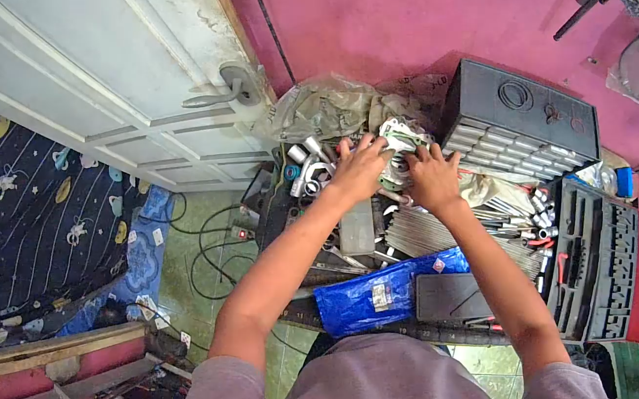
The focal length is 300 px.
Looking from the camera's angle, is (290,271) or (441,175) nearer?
(290,271)

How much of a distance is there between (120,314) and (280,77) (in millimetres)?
1597

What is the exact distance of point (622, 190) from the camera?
506 millimetres

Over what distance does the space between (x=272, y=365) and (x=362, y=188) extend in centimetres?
116.2

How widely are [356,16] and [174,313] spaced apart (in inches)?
59.62

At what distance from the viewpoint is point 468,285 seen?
1.684 ft

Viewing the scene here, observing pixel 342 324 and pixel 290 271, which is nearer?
pixel 290 271

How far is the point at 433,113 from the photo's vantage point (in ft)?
1.923

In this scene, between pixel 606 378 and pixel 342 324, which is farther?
pixel 606 378

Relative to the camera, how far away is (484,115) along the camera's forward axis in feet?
1.362

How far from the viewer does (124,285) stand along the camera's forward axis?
1.424 m

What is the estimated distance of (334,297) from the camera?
21.27 inches

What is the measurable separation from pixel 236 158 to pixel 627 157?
4.217 ft

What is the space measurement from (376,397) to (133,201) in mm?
1664

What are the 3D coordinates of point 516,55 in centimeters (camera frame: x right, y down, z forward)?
(34.4, -28.0, 42.2)

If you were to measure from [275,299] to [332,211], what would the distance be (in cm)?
16.2

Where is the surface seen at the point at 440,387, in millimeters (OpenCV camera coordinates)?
(126, 201, 259)

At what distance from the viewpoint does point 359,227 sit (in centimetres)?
56.8

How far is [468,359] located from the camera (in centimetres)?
116.8

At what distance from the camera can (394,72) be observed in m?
0.586

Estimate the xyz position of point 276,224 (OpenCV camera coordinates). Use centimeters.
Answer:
(-9.1, 5.2, 62.8)
